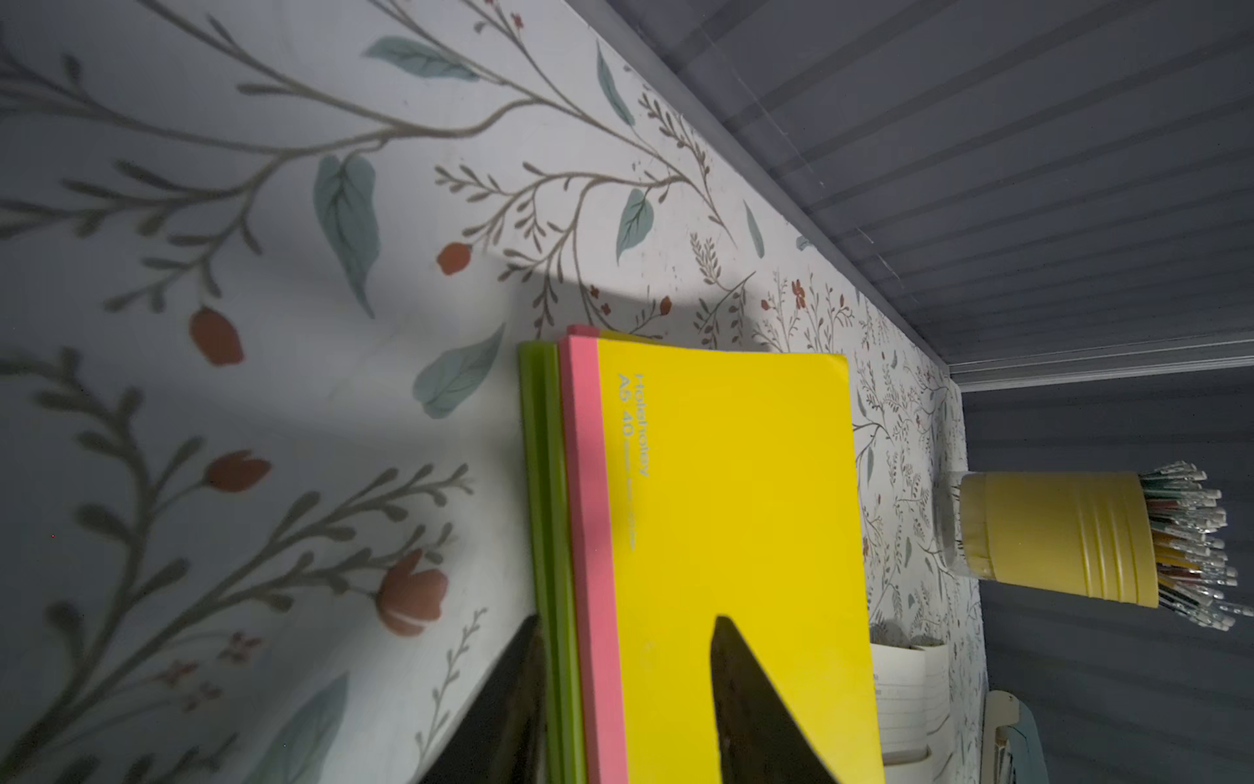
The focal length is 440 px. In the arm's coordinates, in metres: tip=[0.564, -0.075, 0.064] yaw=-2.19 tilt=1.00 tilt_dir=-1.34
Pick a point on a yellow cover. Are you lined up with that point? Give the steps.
Yellow cover: at (729, 431)
Spot straight below the gripper: (550, 616)
Error right in the image ≈ 0.060 m
Error up in the image ≈ 0.049 m
Image right, in the arm's axes = (cos(yaw), sin(yaw)) = (cos(-2.19), sin(-2.19)) = (-0.580, -0.814)
Image up, in the arm's axes = (-sin(yaw), cos(yaw)) = (0.814, -0.580)
Move = error right * image right + error up * image up = 0.060 * (-0.580, -0.814) + 0.049 * (0.814, -0.580) = (0.005, -0.077) m
Goal = tip + move = (0.564, -0.075) + (0.005, -0.077) = (0.569, -0.152) m
Length of the move = sqrt(0.005^2 + (-0.077)^2) = 0.077 m
Lined up (within 0.02 m)? 0.077 >= 0.02, so no
